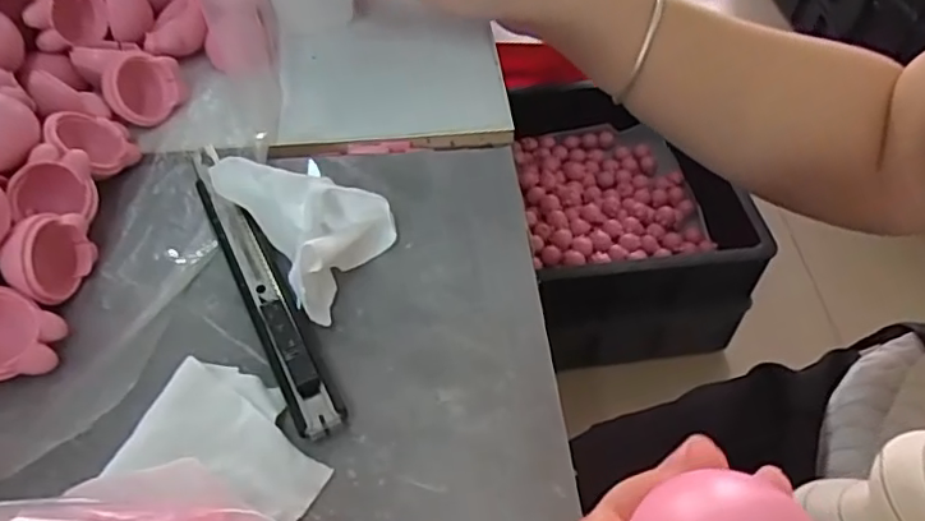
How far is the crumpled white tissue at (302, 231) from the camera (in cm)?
25.1
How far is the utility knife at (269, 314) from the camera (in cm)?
24.2
